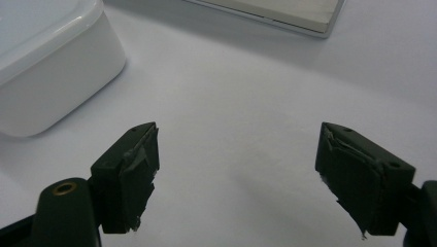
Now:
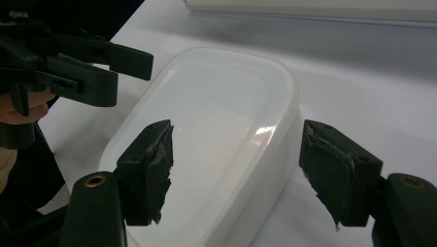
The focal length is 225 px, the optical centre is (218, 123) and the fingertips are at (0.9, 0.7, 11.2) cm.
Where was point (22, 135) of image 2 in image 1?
out of view
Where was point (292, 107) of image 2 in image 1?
[97, 7]
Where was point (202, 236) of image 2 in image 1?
out of view
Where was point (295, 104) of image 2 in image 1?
[99, 6]
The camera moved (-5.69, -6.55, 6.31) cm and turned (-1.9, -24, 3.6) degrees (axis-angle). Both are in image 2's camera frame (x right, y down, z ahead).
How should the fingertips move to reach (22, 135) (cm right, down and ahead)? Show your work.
Match in image 1: out of view, so can't triangulate
Estimated depth ≈ 20.4 cm
Right of the camera ≈ -18.0 cm
Down from the camera ≈ 1.1 cm
From the fingertips = (right, down, depth) - fingertips = (-18.0, 1.1, 20.4) - (0.9, 0.7, 11.2) = (-18.9, 0.4, 9.2) cm
Is that point where the fingertips would close? no
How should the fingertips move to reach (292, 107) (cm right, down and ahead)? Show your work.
Match in image 1: (97, 7)
Lens distortion: small
Corrected for the turn = (97, 7) rotated by (1.9, 24, -3.6) degrees = (194, 17)
Disparity in x = 194 - 292 = -98 px
Pixels from centre = 194 - 218 = -24 px
Depth = (focal length · move right - pixels from centre · move ahead) / disparity = (225 · (-5.69) - (-24) · 6.31) / (-98) = (-1280.25 - (-151.44)) / (-98) = -1128.81 / (-98) = 11.5 cm
Right of the camera = (x - centre x) · depth / focal length = (292 - 218) · 11.5 / 225 = 3.8 cm
Down from the camera = (y - centre y) · depth / focal length = (107 - 123) · 11.5 / 225 = -0.8 cm
From the fingertips = (right, down, depth) - fingertips = (3.8, -0.8, 11.5) - (0.9, 0.7, 11.2) = (2.9, -1.5, 0.3) cm
Is that point where the fingertips would close? maybe
